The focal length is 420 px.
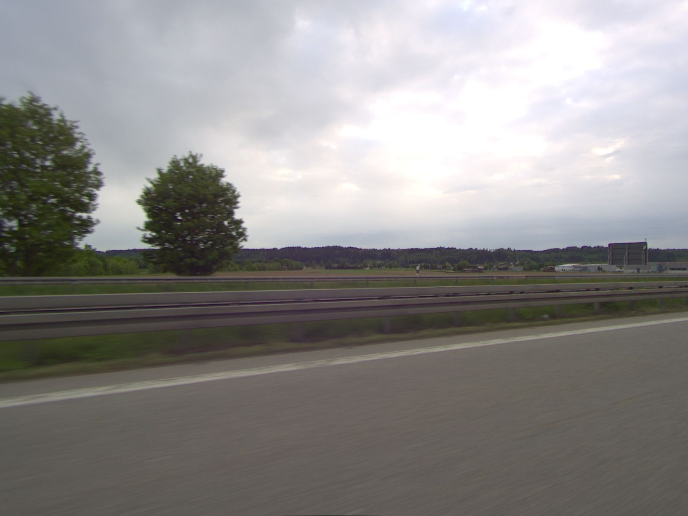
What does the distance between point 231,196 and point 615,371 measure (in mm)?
24208

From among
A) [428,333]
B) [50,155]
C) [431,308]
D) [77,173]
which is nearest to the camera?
[428,333]

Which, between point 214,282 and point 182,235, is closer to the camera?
point 214,282

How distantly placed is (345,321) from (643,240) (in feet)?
172

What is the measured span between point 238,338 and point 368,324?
9.12 ft

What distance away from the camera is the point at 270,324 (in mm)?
7946

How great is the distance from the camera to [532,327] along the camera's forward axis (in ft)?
32.5

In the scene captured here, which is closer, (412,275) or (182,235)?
(182,235)

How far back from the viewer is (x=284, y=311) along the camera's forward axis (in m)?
7.22

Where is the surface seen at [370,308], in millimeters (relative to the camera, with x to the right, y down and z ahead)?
(489, 937, 8075)

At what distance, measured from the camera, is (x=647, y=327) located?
10037mm

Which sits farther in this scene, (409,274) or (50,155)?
(409,274)

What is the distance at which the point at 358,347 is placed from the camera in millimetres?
6992

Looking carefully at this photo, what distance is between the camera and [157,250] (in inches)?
1008

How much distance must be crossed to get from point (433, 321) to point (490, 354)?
10.2 ft

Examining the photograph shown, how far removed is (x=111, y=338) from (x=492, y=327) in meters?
7.41

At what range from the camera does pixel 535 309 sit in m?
12.0

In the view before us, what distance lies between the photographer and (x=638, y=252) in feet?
161

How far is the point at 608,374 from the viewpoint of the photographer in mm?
5729

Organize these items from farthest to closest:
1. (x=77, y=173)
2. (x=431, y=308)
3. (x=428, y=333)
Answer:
1. (x=77, y=173)
2. (x=431, y=308)
3. (x=428, y=333)

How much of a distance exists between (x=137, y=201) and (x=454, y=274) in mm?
21947

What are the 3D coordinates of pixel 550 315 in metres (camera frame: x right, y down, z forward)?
(5.74, 1.54, 11.93)

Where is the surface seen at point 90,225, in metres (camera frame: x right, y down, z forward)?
(-15.32, -1.91, 25.19)
